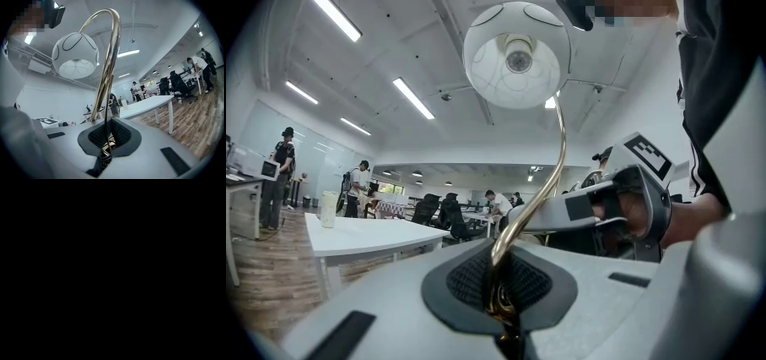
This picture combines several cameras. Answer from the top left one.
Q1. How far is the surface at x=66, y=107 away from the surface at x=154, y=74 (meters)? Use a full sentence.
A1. A straight line from the surface at x=66, y=107 to the surface at x=154, y=74 would be 8.552 m long.

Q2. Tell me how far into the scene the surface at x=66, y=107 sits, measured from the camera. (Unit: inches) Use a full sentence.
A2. Looking through the camera, the surface at x=66, y=107 is about 87.8 in away.

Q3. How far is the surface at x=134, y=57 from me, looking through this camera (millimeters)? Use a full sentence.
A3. The range from the camera to the surface at x=134, y=57 is 3670 mm.

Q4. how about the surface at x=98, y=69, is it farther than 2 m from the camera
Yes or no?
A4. Yes.

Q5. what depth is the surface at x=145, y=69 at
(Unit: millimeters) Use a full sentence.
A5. The camera sees the surface at x=145, y=69 at a depth of 3874 mm.

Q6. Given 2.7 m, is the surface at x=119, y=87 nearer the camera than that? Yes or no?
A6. No.

